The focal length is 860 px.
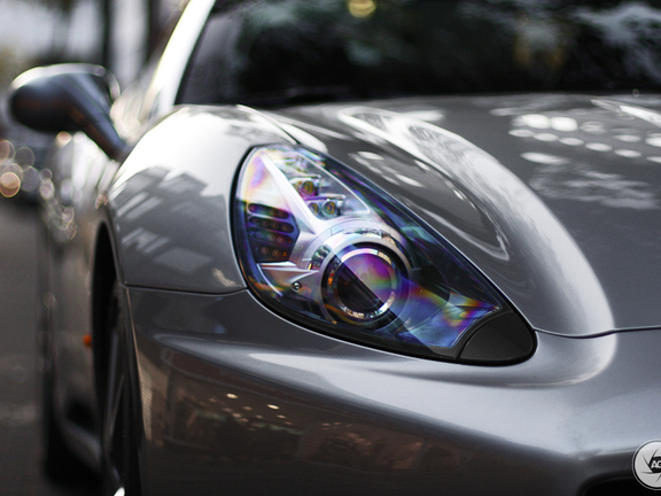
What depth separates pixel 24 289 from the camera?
22.6 feet

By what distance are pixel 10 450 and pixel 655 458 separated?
100 inches

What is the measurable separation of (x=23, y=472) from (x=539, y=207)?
7.05ft

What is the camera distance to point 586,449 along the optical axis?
1084 millimetres

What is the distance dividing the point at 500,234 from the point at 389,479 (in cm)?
44

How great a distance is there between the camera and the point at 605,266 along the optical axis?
4.28ft

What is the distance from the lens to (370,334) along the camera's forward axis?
1.25m

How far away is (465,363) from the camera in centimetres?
122

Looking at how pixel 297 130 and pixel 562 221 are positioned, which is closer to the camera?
pixel 562 221

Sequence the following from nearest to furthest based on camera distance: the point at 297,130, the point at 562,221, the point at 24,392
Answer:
the point at 562,221
the point at 297,130
the point at 24,392

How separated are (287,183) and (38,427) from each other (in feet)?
7.62

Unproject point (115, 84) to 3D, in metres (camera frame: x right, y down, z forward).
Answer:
(-0.87, -0.66, 3.47)

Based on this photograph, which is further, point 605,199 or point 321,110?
point 321,110

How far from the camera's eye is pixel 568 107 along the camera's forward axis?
74.4 inches

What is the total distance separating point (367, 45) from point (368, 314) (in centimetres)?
134

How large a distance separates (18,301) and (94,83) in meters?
4.39

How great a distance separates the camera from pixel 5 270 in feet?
26.6

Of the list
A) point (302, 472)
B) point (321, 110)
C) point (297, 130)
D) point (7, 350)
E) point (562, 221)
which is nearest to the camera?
point (302, 472)

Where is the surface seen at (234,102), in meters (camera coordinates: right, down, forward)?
(-0.24, -0.36, 2.15)

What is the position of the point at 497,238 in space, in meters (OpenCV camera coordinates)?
(0.26, -0.02, 1.36)

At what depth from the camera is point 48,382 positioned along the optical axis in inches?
112

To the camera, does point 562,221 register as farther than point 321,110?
No

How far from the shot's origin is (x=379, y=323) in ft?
4.17
